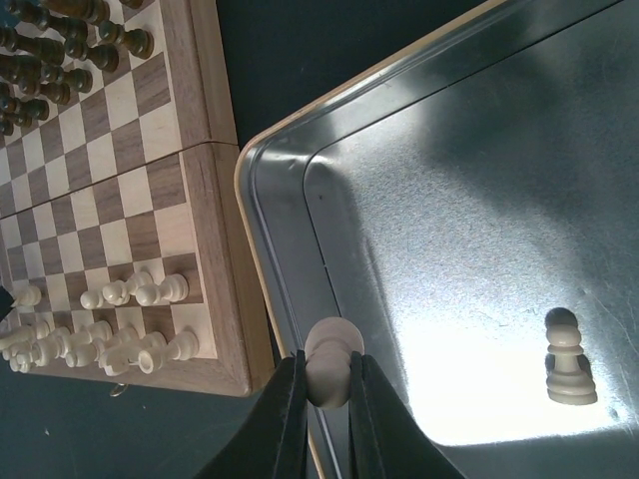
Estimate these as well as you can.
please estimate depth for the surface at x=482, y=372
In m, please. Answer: 0.171 m
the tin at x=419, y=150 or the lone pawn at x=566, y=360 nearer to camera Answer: The lone pawn
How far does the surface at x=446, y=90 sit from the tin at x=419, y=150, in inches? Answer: 1.1 in
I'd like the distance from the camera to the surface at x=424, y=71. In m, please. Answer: 0.138 m
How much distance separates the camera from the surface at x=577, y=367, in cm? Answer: 14.3 cm
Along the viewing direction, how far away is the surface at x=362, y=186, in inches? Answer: 7.5 in
